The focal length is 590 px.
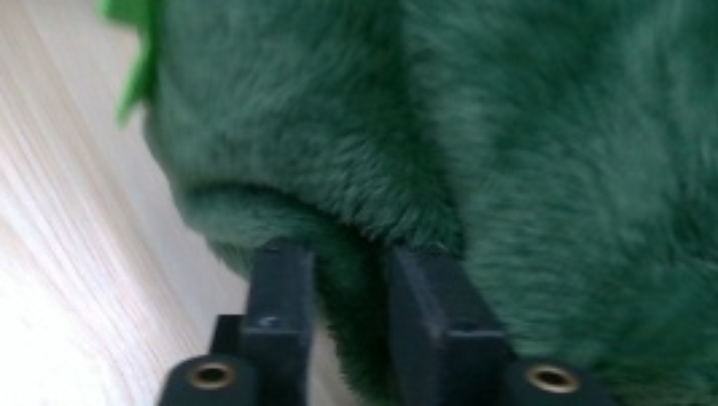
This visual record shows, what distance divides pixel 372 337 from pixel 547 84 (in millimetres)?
59

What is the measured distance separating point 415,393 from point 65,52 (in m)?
0.161

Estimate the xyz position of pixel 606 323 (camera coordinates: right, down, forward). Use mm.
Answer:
(38, 19, 94)

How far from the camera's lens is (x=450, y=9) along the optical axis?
4.56 inches

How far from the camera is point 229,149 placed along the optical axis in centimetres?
9.2

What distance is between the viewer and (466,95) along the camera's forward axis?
0.116 metres

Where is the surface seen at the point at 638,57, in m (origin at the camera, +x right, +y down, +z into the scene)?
(0.048, -0.025, 0.109)

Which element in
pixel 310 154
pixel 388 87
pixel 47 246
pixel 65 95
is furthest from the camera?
pixel 65 95

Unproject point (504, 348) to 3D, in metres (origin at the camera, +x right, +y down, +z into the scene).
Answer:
(0.017, 0.018, 0.072)

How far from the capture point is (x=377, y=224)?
0.309ft

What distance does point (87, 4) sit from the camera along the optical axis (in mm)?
191

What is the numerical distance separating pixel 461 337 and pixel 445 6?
70mm

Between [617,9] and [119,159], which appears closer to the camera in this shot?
[617,9]

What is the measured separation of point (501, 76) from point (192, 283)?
84 millimetres

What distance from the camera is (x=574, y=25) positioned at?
4.62 inches

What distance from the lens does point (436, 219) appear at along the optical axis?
97mm

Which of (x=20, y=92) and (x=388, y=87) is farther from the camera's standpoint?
(x=20, y=92)

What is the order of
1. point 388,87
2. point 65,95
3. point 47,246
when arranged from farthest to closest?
point 65,95
point 47,246
point 388,87

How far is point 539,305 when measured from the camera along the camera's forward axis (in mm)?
95

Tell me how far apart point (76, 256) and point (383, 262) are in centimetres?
9.0

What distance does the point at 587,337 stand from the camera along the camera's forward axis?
0.094 metres

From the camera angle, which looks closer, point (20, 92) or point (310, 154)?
point (310, 154)
